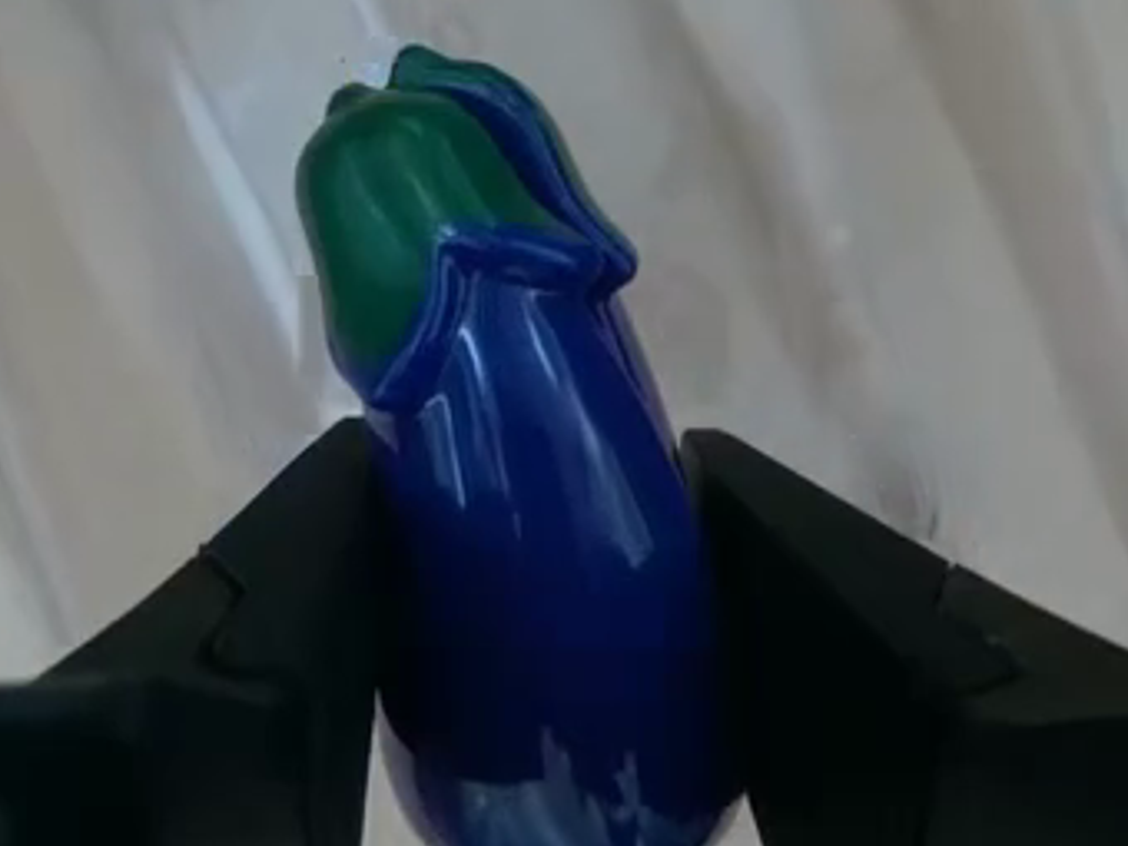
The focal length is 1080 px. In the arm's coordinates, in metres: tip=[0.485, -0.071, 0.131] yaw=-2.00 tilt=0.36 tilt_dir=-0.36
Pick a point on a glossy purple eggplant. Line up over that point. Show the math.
Glossy purple eggplant: at (535, 562)
Spot straight below the gripper: (559, 485)
Error right in the image ≈ -0.003 m
Error up in the image ≈ -0.003 m
Image right, in the arm's axes = (cos(yaw), sin(yaw)) = (cos(-2.00), sin(-2.00)) = (-0.416, -0.909)
Image up, in the arm's axes = (-sin(yaw), cos(yaw)) = (0.909, -0.416)
Move = error right × image right + error up × image up = -0.003 × (-0.416, -0.909) + (-0.003) × (0.909, -0.416) = (-0.001, 0.004) m
New position = tip + move = (0.485, -0.071) + (-0.001, 0.004) = (0.484, -0.067) m
Distance to move = √((-0.001)² + 0.004²) = 0.004 m
Already lined up (within 0.02 m)? 0.004 < 0.02, so yes
